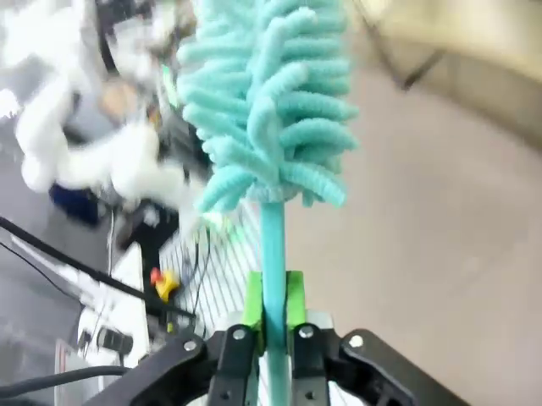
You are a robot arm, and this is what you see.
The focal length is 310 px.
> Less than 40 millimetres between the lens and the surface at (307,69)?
no
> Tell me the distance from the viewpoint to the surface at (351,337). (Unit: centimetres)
approx. 9.3 centimetres
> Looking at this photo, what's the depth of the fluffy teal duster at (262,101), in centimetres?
approx. 9.2 centimetres
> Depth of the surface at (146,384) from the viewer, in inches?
approx. 3.0 inches
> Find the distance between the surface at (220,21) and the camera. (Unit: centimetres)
approx. 9.9 centimetres
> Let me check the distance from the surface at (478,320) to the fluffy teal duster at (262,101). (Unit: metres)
approx. 0.388 metres
